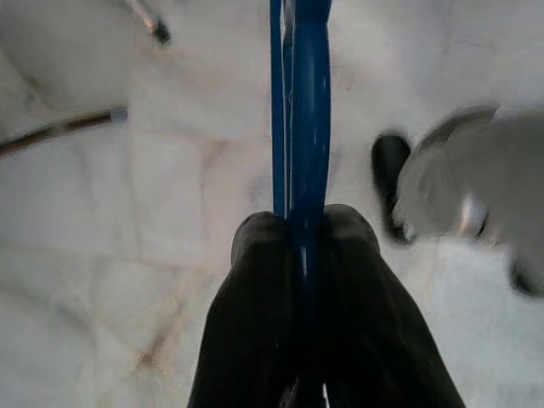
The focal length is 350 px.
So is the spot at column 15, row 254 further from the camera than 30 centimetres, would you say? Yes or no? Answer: Yes.
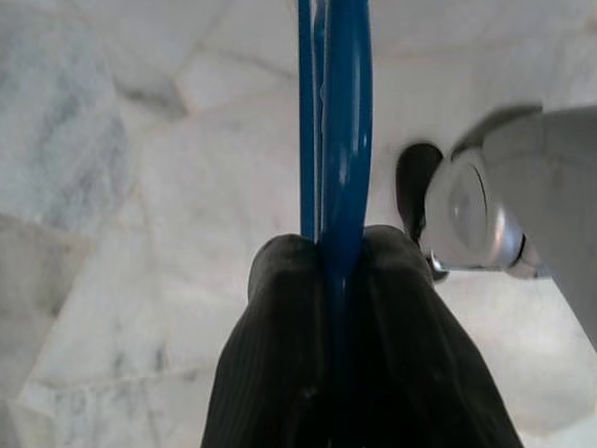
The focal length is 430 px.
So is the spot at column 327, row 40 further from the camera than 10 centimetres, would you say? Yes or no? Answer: No.
